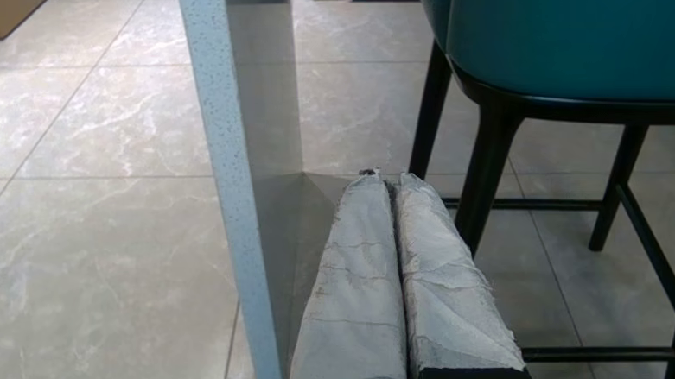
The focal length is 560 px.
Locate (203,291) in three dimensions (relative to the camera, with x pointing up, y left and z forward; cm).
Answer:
(-20.5, 26.9, 111.7)

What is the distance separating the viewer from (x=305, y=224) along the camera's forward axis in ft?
4.207

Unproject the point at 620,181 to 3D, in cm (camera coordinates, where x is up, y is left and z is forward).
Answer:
(1.4, -53.2, 105.1)

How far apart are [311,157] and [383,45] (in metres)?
0.718

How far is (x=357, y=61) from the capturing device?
6.299 ft

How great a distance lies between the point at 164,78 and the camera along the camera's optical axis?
6.010 feet

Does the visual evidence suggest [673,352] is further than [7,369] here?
No

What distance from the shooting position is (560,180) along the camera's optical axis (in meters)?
1.401

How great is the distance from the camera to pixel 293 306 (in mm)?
1091

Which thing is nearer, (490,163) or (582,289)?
(490,163)

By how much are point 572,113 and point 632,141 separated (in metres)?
0.523

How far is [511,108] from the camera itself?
1.875ft

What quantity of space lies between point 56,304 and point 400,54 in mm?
1345

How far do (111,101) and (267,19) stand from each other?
1.121 m

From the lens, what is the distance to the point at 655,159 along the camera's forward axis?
1.463m

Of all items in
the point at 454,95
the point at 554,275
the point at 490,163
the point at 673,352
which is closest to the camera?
the point at 490,163

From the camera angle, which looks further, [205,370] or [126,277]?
[126,277]

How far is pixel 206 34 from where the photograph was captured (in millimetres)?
537

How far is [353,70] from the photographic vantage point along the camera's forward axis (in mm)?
1875

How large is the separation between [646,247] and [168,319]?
0.860 metres

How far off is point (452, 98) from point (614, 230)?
0.650 m

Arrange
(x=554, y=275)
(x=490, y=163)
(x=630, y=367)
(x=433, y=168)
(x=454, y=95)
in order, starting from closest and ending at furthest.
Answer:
1. (x=490, y=163)
2. (x=630, y=367)
3. (x=554, y=275)
4. (x=433, y=168)
5. (x=454, y=95)

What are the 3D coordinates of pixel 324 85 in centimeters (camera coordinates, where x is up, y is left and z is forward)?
(32.9, 4.1, 179.2)
